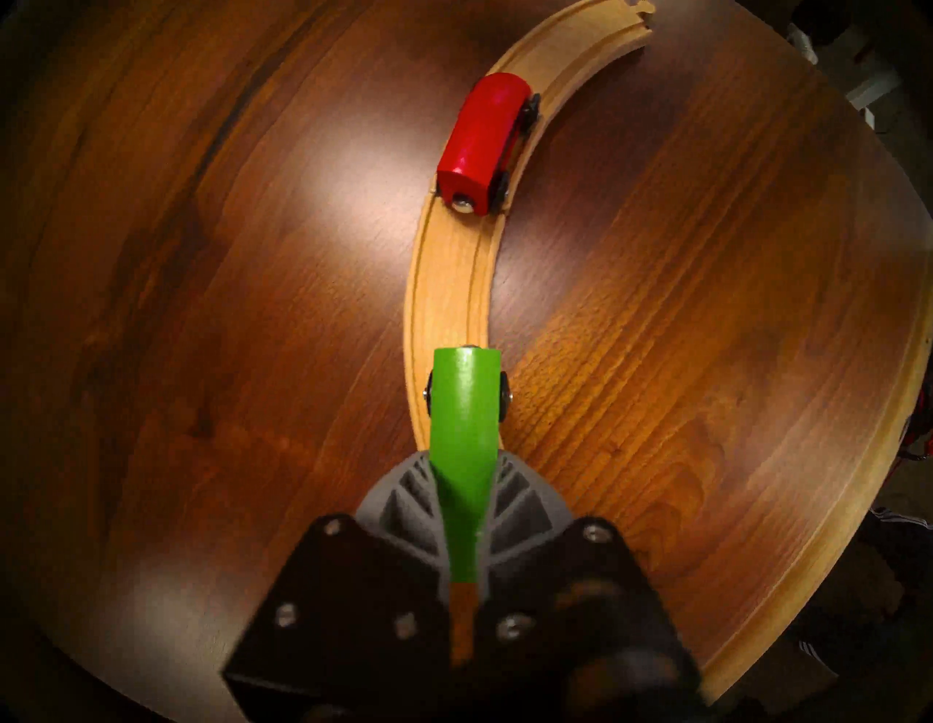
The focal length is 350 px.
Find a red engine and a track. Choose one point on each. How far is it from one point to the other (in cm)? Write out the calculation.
Red engine: at (485, 146), depth ~ 12.9 cm
Track: at (449, 282), depth ~ 16.5 cm
Gap across the image ~ 4.7 cm
Depth gap = 16.5 - 12.9 = 3.6 cm
Straight-line distance = sqrt(gap across the image**2 + depth gap**2) = sqrt(4.7**2 + 3.6**2) = 5.9 cm
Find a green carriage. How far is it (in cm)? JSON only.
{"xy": [464, 403], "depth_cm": 11.6}
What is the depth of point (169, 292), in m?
0.184
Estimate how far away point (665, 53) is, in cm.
16.6
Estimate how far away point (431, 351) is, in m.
0.166
